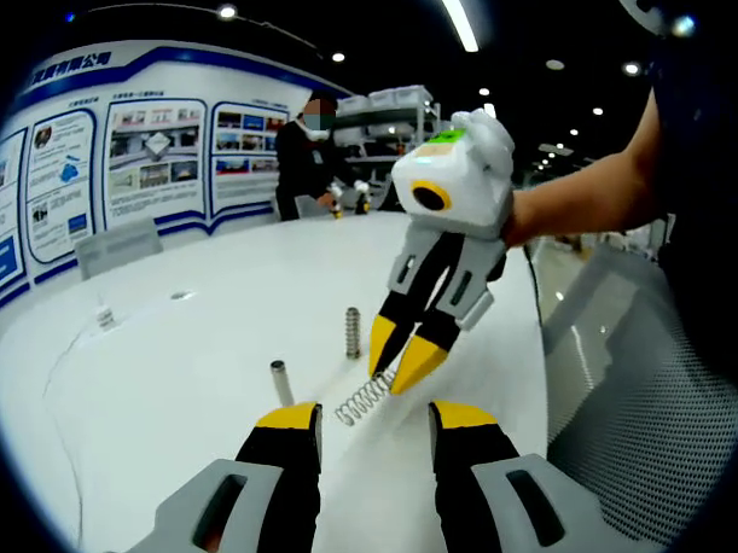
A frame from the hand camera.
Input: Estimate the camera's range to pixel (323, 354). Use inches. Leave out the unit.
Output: 11.1
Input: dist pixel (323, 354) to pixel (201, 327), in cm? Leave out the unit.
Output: 19.9
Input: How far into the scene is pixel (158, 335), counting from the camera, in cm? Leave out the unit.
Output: 28.0
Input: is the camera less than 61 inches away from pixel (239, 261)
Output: Yep
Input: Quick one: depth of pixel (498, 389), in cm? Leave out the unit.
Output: 21.9
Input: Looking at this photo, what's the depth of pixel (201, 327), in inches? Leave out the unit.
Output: 12.4
